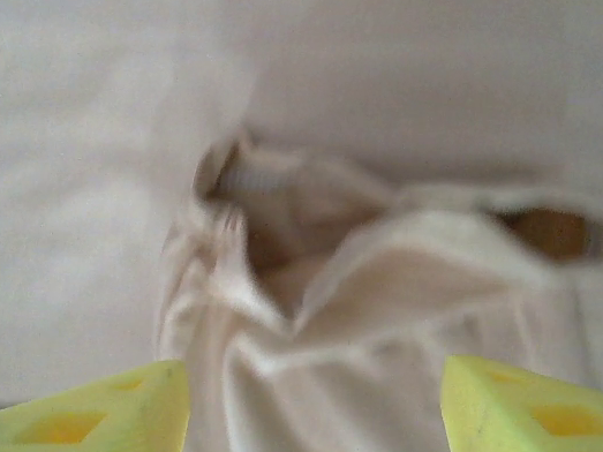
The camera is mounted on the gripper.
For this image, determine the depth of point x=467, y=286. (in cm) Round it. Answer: ~13 cm
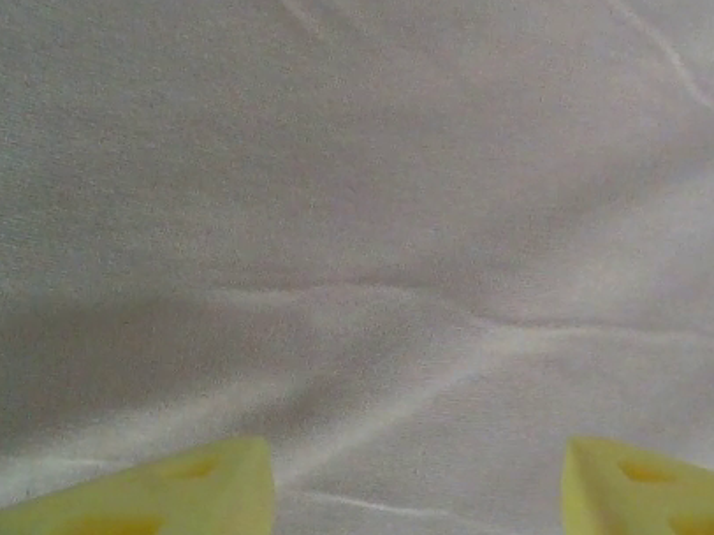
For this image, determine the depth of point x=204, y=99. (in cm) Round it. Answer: ~11 cm
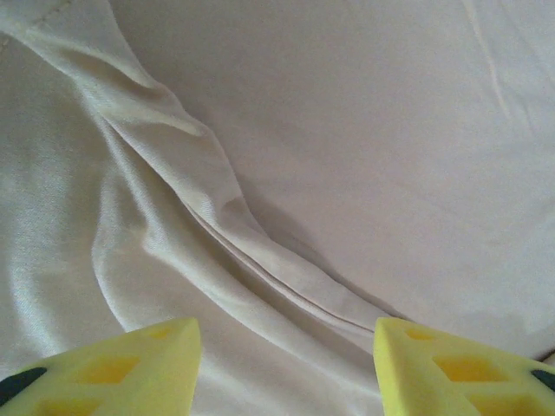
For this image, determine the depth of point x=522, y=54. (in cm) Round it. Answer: ~15 cm
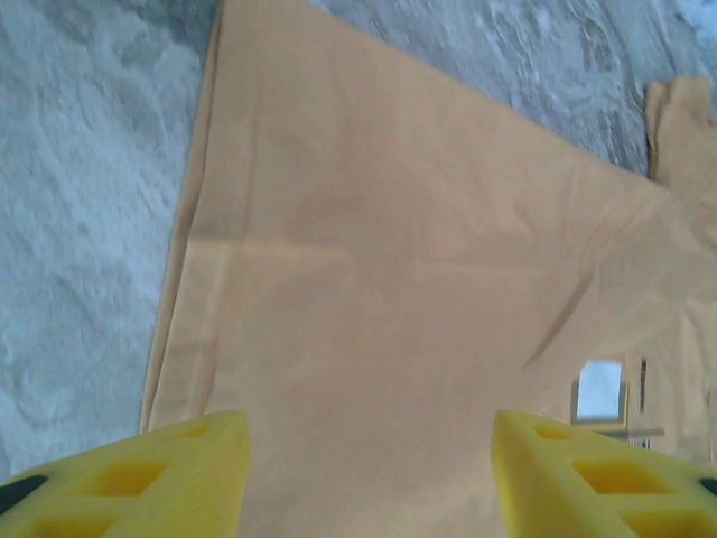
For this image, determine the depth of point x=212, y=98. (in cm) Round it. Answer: ~19 cm
